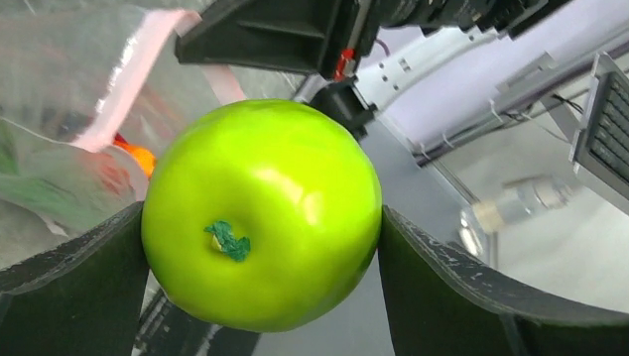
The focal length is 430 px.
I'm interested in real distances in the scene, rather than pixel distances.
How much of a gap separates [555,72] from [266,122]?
2.608 feet

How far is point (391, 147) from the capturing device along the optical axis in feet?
2.90

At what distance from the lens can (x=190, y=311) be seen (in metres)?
0.13

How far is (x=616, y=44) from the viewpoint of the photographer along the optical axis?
70.0cm

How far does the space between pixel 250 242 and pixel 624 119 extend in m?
0.75

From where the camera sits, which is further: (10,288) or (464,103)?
(464,103)

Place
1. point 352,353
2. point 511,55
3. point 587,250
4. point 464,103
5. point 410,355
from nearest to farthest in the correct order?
point 410,355, point 352,353, point 511,55, point 464,103, point 587,250

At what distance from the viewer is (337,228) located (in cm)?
11.9

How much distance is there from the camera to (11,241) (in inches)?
14.08

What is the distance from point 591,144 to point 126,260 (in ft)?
2.27

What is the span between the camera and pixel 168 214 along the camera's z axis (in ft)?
0.39

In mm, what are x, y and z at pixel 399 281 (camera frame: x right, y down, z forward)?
(23, 28, 118)

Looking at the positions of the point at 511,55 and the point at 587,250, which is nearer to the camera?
the point at 511,55

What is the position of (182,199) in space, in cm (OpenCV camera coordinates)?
(-3.7, 0.6, 11.7)

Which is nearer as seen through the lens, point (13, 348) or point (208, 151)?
point (13, 348)

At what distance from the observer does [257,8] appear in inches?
8.62

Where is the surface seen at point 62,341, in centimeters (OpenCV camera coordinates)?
(-4.9, 3.2, 8.0)

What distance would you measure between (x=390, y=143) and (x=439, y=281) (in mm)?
814

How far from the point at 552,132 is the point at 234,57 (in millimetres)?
772

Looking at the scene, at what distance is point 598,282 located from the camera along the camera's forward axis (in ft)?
4.24

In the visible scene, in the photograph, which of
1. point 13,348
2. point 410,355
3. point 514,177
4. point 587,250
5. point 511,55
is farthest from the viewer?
point 587,250

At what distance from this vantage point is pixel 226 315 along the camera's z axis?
0.399ft

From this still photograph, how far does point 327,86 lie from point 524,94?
427mm
